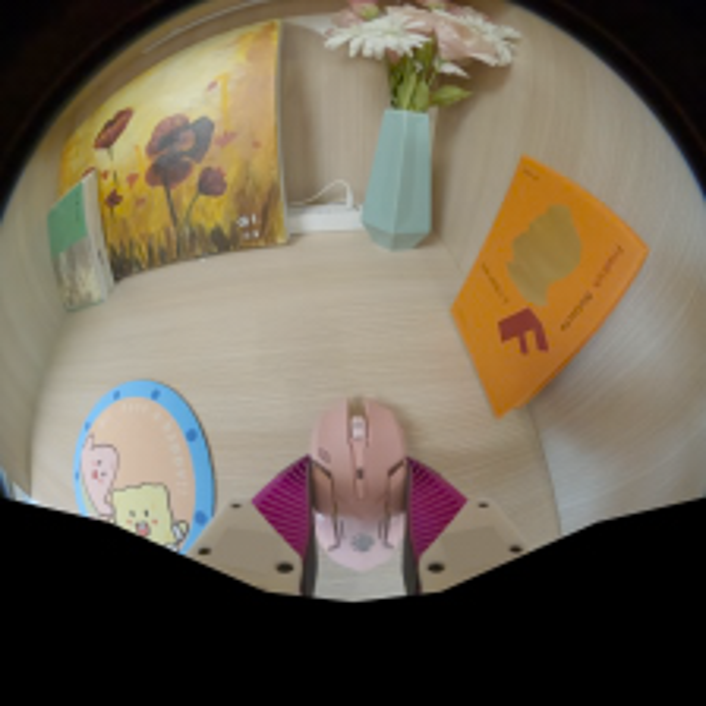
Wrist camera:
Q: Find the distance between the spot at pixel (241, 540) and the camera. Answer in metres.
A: 0.073 m
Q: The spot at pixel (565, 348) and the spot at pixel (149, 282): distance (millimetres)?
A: 510 mm
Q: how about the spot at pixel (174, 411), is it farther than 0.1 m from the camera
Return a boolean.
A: true
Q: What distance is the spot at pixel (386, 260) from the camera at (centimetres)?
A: 35.2 cm
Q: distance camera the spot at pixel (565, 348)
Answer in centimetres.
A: 13.8 cm
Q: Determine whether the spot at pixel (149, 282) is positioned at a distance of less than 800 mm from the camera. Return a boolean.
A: true
